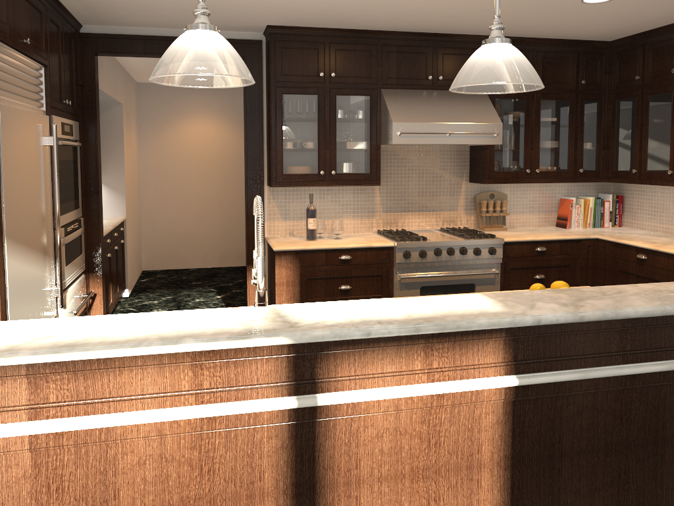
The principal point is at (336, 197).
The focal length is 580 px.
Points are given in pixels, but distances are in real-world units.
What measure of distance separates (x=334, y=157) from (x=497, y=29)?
2.79m

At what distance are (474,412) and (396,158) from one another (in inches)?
138

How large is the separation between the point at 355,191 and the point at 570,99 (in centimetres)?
207

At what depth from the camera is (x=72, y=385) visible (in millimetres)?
1507

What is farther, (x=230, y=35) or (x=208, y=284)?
(x=208, y=284)

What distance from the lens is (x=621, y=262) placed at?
467cm

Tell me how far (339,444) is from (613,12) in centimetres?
372

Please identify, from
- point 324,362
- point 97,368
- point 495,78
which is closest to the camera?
point 97,368

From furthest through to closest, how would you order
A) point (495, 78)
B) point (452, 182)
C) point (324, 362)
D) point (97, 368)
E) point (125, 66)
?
point (125, 66), point (452, 182), point (495, 78), point (324, 362), point (97, 368)

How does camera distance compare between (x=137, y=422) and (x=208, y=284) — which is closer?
(x=137, y=422)

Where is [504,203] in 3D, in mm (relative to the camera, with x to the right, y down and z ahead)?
(1511, 53, 5243)

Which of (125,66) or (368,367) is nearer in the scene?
(368,367)

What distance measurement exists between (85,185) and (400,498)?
368 cm

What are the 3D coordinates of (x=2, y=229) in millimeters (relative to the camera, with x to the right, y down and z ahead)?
(-1552, 147, 2699)

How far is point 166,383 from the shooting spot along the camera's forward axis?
1.56 m

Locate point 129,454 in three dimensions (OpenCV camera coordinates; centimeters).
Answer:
(-55, 68, 155)

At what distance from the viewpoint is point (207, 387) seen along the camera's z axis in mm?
1585

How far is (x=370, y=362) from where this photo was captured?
5.53 feet

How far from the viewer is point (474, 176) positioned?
5173 millimetres

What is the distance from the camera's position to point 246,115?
480 cm

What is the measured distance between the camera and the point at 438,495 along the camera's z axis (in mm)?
1763

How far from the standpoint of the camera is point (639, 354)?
6.17ft

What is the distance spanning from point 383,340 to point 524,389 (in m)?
0.49
